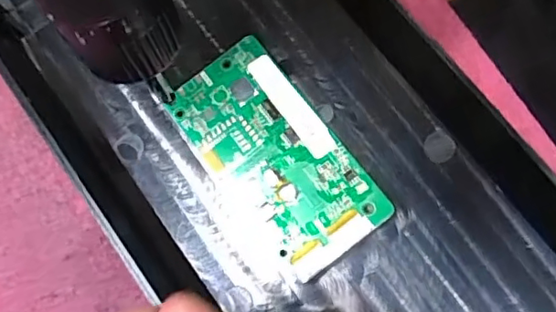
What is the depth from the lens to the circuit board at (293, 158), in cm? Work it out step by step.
Opposite edges: (205, 66), (349, 249)
True size across the line of sight ~ 9.3 cm
Size in pixels = sqrt((349 - 205)**2 + (249 - 66)**2) = 233 px
Focal length ~ 580 px
Depth = focal length * true size / size in pixels = 580 * 9.3 / 233 = 23.2 cm
